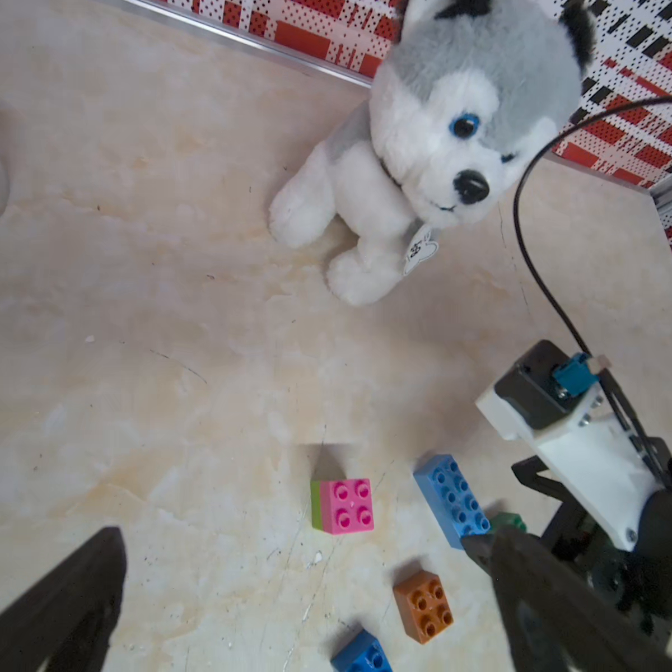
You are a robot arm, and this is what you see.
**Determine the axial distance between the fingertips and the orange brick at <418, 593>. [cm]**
10.3 cm ahead.

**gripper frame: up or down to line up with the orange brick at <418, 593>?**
It's down.

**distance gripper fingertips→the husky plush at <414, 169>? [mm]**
About 205 mm from the husky plush at <414, 169>.

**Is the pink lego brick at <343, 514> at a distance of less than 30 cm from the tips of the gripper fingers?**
yes

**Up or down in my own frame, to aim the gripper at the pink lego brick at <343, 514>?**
Move down.

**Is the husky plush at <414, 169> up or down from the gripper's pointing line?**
It's up in the gripper's frame.

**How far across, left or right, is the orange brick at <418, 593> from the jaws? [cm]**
I'd say 8.2 cm to the right.

